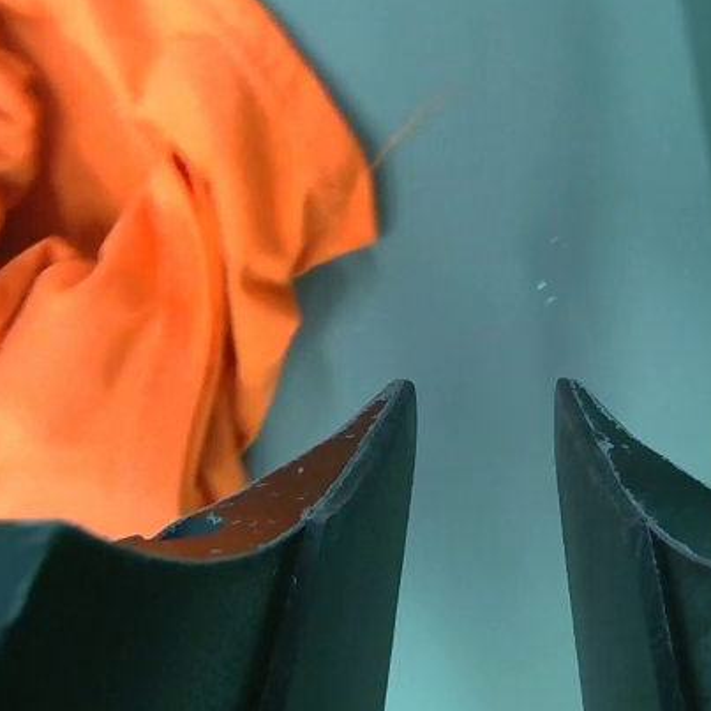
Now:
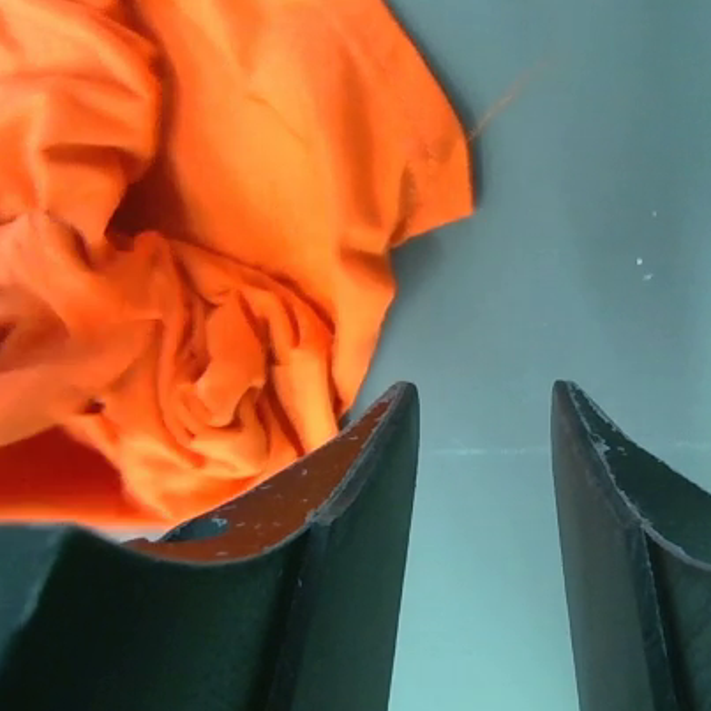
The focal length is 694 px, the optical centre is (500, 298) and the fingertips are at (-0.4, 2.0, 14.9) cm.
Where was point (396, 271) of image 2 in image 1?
[301, 300]
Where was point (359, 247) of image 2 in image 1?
[261, 277]
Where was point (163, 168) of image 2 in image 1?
[42, 193]
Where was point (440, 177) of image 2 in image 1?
[343, 205]
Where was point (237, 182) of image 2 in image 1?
[126, 209]
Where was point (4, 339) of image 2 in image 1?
out of view
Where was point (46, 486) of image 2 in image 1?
out of view
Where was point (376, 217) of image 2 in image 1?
[279, 246]
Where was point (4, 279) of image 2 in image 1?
out of view
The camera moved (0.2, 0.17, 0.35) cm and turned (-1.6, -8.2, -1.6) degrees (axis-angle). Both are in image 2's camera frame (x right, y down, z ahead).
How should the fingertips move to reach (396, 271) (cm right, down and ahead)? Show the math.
Same point in image 1: (301, 300)
Lens distortion: small
Without the rotation = (301, 300) rotated by (1.6, 8.2, 1.6) degrees = (405, 277)
Disparity in x = 405 - 396 = 9 px, too small to triangulate
Depth ≈ 24.2 cm
Right of the camera = (x - centre x) × depth / focal length = (396 - 500) × 24.2 / 694 = -3.6 cm
Down from the camera = (y - centre y) × depth / focal length = (271 - 298) × 24.2 / 694 = -0.9 cm
From the fingertips = (right, down, depth) - fingertips = (-3.6, -0.9, 24.2) - (-0.4, 2.0, 14.9) = (-3.2, -2.9, 9.3) cm
Between the fingers? no
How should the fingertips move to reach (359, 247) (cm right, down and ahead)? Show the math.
Same point in image 1: (261, 277)
Lens distortion: small
Without the rotation = (261, 277) rotated by (1.6, 8.2, 1.6) degrees = (368, 254)
Disparity in x = 368 - 359 = 9 px, too small to triangulate
Depth ≈ 20.8 cm
Right of the camera = (x - centre x) × depth / focal length = (359 - 500) × 20.8 / 694 = -4.2 cm
Down from the camera = (y - centre y) × depth / focal length = (247 - 298) × 20.8 / 694 = -1.5 cm
From the fingertips = (right, down, depth) - fingertips = (-4.2, -1.5, 20.8) - (-0.4, 2.0, 14.9) = (-3.8, -3.5, 5.9) cm
Between the fingers? no
